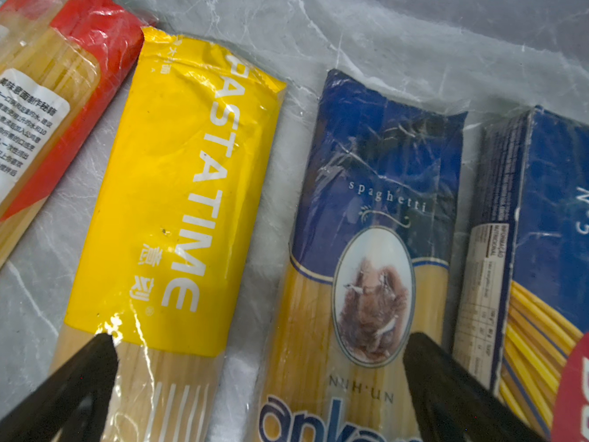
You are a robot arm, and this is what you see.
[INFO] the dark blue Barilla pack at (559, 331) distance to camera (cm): 11.9
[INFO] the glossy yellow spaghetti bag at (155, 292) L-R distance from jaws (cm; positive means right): -4.6
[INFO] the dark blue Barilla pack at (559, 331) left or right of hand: right
